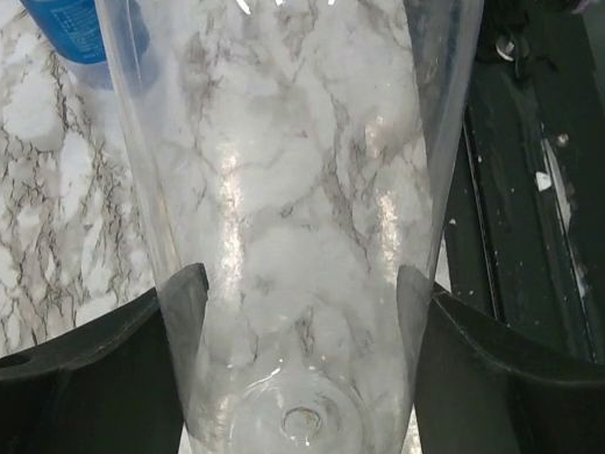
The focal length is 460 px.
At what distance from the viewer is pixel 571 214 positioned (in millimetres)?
358

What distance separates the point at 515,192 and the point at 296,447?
1.104 ft

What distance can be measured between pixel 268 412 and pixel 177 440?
4.0 cm

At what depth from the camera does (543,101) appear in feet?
1.284

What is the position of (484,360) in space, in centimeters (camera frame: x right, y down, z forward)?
(3.0, 2.2, 7.3)

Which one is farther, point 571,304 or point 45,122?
point 45,122

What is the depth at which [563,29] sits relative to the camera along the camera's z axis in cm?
41.4

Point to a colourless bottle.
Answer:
(297, 192)

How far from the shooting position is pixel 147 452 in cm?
10.0

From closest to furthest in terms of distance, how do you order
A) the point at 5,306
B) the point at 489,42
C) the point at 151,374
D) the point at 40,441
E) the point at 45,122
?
1. the point at 40,441
2. the point at 151,374
3. the point at 5,306
4. the point at 45,122
5. the point at 489,42

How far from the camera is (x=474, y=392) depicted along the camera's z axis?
76 mm

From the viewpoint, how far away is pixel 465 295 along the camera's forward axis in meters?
0.344

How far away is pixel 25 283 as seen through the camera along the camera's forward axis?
33.8cm

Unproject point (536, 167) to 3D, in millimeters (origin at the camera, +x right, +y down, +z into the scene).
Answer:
(198, -50, 374)

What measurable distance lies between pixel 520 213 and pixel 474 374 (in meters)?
0.325

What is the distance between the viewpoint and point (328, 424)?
0.307 ft

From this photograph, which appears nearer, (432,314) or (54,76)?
(432,314)

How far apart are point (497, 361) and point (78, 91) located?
1.342 ft
